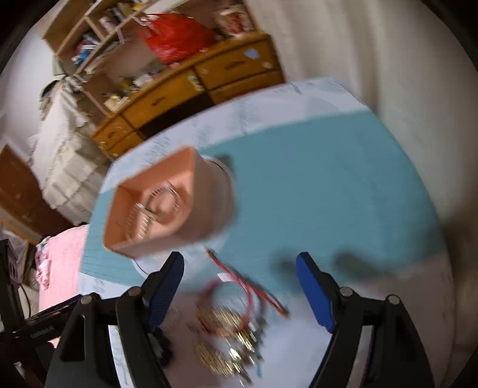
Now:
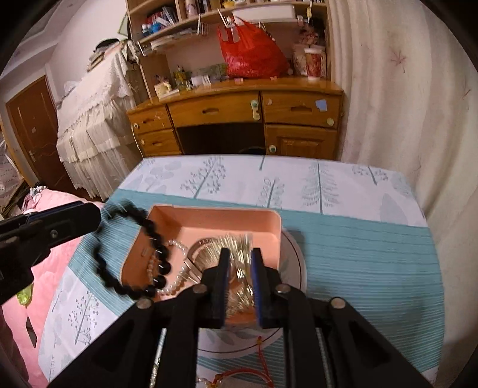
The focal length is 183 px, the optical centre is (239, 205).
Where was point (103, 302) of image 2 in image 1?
[106, 280]
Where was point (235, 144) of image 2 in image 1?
hidden
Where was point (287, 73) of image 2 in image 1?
[216, 40]
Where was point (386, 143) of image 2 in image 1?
[311, 59]
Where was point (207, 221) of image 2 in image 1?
[155, 179]
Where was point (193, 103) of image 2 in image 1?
[142, 102]
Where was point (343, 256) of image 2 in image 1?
[268, 159]
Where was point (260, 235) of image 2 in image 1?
hidden
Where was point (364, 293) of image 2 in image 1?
[299, 183]
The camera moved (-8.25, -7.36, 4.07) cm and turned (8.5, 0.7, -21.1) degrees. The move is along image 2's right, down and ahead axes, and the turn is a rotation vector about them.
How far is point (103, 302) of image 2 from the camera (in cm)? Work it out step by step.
In image 1: (106, 280)
Lens distortion: too large to triangulate
Depth ~ 19.1 cm
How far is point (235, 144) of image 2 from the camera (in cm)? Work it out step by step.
In image 1: hidden, so can't triangulate
Depth ~ 122.9 cm
